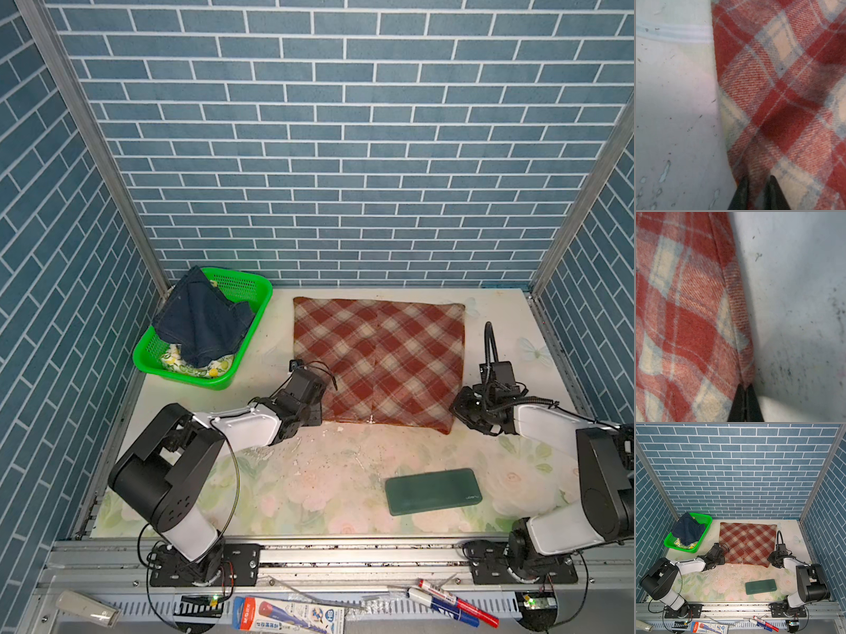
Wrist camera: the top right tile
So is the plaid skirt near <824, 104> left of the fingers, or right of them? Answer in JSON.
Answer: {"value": "right"}
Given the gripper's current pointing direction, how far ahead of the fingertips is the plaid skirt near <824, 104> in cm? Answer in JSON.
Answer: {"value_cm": 3.0}
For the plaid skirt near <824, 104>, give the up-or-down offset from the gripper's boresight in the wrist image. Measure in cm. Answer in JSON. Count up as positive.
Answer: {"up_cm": 4.6}
